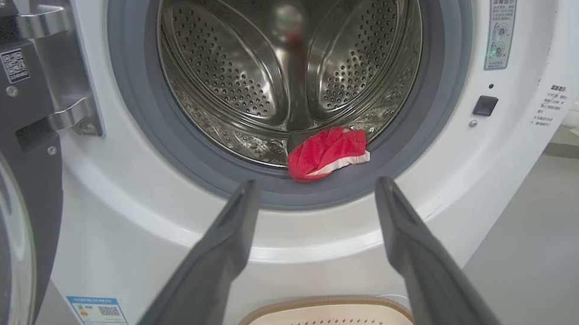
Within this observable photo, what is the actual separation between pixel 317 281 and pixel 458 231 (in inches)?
8.26

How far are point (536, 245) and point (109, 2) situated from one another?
1.047 m

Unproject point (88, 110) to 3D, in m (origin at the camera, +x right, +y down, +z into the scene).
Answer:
(-0.183, -0.048, 0.275)

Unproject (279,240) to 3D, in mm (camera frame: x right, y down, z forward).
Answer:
(-11, 104, 399)

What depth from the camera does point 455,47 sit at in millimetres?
252

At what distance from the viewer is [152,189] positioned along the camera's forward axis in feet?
1.109

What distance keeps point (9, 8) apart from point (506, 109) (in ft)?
1.418

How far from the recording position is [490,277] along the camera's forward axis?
2.164 ft

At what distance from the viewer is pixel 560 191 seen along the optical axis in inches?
38.34

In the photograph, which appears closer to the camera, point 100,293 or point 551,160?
point 100,293

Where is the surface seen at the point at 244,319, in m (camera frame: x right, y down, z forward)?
(-0.059, 0.213, 0.412)

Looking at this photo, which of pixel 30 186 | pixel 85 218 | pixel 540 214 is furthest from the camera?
pixel 540 214

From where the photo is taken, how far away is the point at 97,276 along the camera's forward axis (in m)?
0.397

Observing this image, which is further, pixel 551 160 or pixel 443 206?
pixel 551 160

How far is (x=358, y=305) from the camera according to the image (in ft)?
1.462

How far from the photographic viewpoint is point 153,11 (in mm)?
237

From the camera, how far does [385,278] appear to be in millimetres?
436

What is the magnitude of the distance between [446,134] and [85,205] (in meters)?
0.400

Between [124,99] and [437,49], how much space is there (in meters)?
0.300

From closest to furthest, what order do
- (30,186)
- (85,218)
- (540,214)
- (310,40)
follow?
(30,186) → (85,218) → (310,40) → (540,214)

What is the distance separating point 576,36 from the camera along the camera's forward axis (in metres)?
0.231

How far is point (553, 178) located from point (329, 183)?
119.6cm
